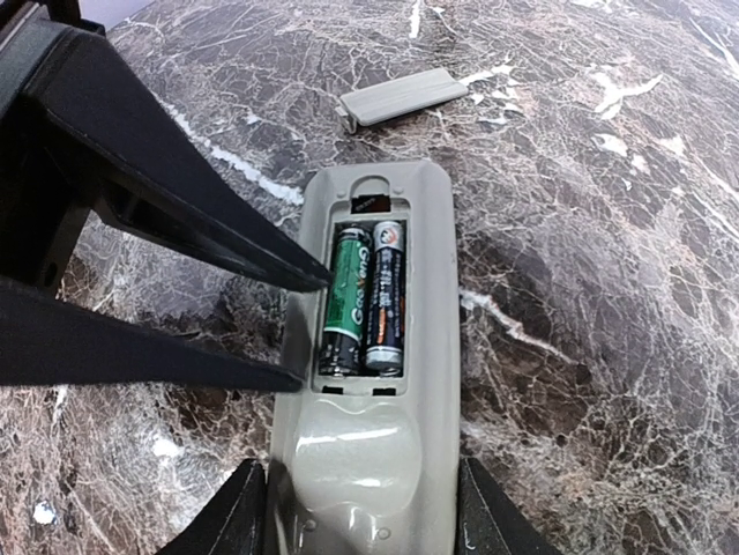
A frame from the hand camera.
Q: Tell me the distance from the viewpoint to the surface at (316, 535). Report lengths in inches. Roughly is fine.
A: 3 inches
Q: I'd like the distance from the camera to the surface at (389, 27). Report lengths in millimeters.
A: 205 millimeters
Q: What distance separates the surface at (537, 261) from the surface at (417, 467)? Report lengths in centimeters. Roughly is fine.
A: 8 centimeters
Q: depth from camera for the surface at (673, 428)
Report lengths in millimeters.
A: 88 millimeters
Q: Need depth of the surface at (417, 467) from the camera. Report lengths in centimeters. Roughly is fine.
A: 8 centimeters
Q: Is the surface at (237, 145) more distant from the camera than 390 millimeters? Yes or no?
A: no
